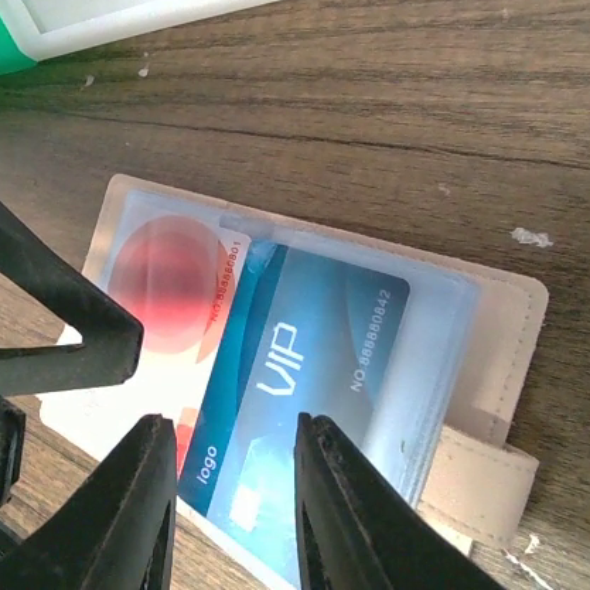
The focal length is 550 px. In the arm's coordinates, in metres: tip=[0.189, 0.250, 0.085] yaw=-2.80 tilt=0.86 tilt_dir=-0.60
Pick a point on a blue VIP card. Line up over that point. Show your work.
Blue VIP card: pixel (316, 320)
Going straight down, the gripper lands at: (363, 424)
Error right in the image ≈ -0.012 m
Error up in the image ≈ 0.028 m
Image right, in the arm's axes = (cos(yaw), sin(yaw)) = (cos(-2.80), sin(-2.80)) = (-0.942, -0.335)
Image up, in the arm's axes = (-sin(yaw), cos(yaw)) = (0.335, -0.942)
Move = error right × image right + error up × image up = -0.012 × (-0.942, -0.335) + 0.028 × (0.335, -0.942) = (0.021, -0.022) m
Target = tip + move = (0.189, 0.250) + (0.021, -0.022) = (0.210, 0.228) m
Length of the move = √(0.021² + (-0.022)²) = 0.030 m
Lined up already (within 0.02 m)? 0.030 ≥ 0.02, so no
